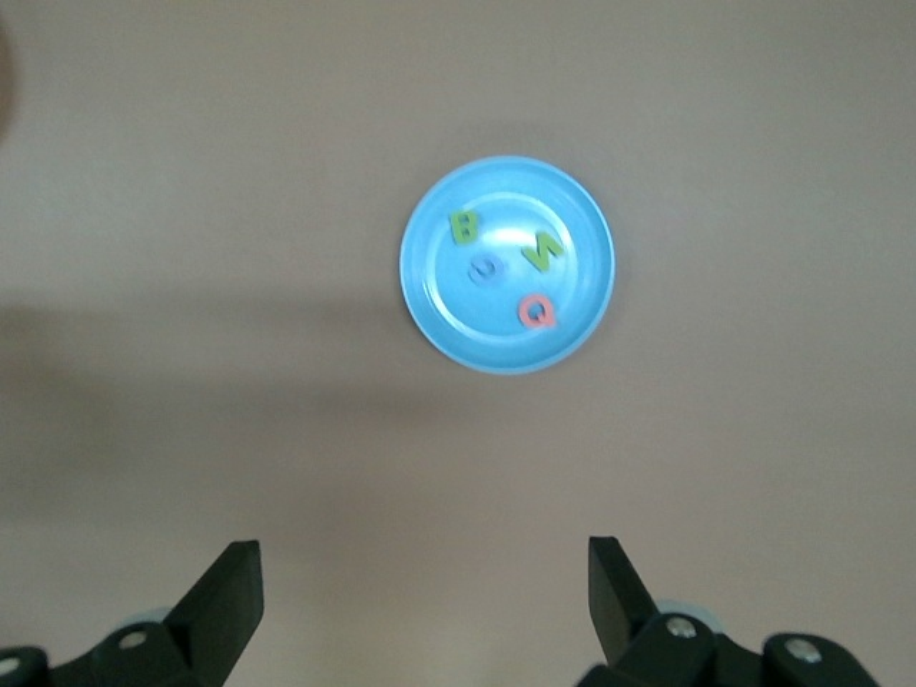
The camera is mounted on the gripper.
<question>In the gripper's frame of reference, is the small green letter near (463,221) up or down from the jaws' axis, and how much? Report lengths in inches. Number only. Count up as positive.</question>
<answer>+5.3</answer>
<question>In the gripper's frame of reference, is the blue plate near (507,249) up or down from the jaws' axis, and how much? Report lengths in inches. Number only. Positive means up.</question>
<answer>+4.2</answer>
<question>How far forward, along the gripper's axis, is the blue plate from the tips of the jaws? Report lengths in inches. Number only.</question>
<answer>14.8</answer>
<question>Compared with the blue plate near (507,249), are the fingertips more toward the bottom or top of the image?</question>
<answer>Bottom.</answer>
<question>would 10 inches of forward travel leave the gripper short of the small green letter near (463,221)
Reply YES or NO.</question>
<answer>YES.</answer>
